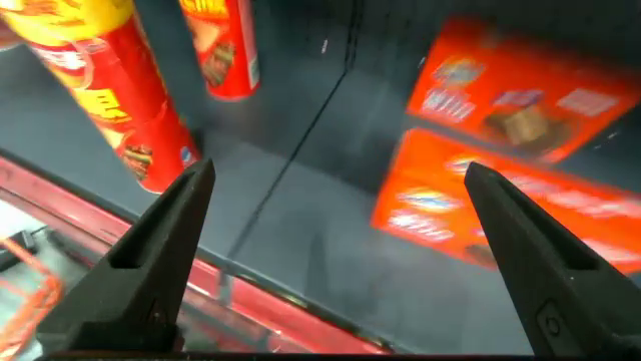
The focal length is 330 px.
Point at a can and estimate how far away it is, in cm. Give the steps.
Pixel: (218, 18)
Endpoints: (196, 51), (254, 44)
Size in the image = √((254 - 196)² + (51 - 44)²) = 58 px
True size ≈ 6.1 cm
Distance from the camera = focal length × true size / size in the image = 330 × 6.1 / 58 = 34.7 cm
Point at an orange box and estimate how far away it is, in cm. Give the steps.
Pixel: (528, 95)
Endpoints: (425, 63), (609, 123)
Size in the image = √((609 - 425)² + (123 - 63)²) = 194 px
True size ≈ 19.6 cm
Distance from the camera = focal length × true size / size in the image = 330 × 19.6 / 194 = 33.3 cm
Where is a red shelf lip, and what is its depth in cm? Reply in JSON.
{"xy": [72, 215], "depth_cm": 34.0}
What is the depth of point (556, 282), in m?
0.075
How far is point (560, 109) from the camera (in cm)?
34.9
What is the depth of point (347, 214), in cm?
32.8
